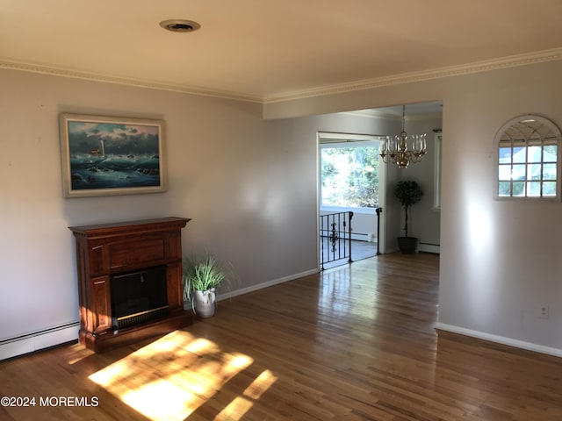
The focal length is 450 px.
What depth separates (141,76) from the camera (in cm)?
436

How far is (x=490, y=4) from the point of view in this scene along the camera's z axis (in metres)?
2.48

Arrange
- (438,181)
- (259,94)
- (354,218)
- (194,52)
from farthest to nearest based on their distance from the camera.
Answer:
1. (354,218)
2. (438,181)
3. (259,94)
4. (194,52)

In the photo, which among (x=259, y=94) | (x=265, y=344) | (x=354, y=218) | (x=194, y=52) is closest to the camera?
(x=194, y=52)

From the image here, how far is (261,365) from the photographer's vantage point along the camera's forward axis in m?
3.59

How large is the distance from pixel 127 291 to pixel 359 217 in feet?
21.1

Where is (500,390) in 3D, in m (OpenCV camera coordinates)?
(1.53, 1.26, 3.16)

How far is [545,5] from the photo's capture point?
2.50 m

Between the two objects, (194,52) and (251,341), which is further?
(251,341)

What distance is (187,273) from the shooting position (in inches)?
194

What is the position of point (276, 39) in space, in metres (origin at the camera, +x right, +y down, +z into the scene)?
(-0.03, -1.17, 3.08)

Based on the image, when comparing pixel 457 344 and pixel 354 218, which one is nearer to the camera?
pixel 457 344

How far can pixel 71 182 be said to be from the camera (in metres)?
4.05

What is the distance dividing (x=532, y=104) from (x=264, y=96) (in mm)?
2983

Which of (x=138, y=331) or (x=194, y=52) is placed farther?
(x=138, y=331)

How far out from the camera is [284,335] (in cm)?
423

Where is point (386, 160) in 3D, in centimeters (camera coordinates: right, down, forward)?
(186, -89, 794)

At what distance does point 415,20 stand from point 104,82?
2898 mm

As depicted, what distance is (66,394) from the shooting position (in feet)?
10.4

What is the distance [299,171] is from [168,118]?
2149 mm

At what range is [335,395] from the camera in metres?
3.11

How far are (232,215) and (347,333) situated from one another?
6.75ft

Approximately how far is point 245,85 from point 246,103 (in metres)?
0.67
